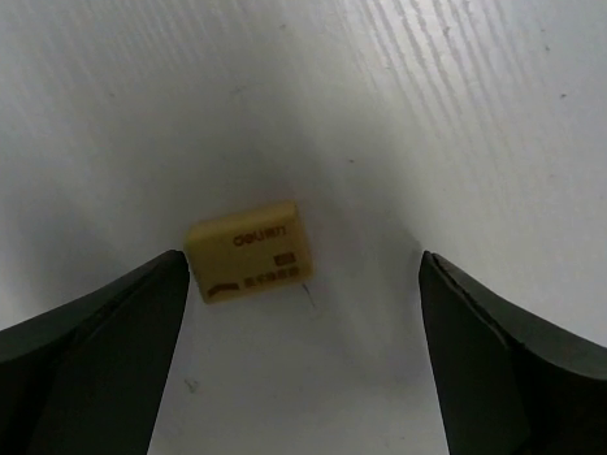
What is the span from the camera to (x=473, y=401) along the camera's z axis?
0.328 ft

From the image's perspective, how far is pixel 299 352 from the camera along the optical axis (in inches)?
6.61

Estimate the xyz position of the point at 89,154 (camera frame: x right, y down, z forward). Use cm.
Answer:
(-6.0, -2.1, 14.5)

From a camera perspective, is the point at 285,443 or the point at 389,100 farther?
the point at 285,443

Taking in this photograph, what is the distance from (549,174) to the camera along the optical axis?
5.72 inches

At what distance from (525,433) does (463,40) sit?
0.326 ft

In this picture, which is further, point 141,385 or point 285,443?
point 285,443

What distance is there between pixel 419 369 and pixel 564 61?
0.105m

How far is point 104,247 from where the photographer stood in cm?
15.5

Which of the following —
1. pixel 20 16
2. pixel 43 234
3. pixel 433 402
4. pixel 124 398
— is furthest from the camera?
pixel 433 402

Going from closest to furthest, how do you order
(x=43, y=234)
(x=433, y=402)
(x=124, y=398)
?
1. (x=124, y=398)
2. (x=43, y=234)
3. (x=433, y=402)

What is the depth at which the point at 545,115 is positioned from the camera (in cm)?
13.9

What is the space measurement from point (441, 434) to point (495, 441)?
0.100 metres

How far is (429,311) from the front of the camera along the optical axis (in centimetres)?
14.0

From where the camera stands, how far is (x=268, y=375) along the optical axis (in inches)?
6.73

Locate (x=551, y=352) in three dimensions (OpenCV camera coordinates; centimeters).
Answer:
(3.9, 1.9, 7.8)

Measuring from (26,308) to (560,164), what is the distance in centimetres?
16.8

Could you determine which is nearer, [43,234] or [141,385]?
[141,385]

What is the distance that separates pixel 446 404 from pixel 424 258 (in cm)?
4.3

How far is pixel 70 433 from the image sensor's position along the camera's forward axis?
0.086 meters

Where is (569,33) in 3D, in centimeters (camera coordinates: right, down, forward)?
(7.2, -5.2, 13.1)

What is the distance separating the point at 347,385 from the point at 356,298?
0.108ft

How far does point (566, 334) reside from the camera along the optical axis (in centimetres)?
8.8
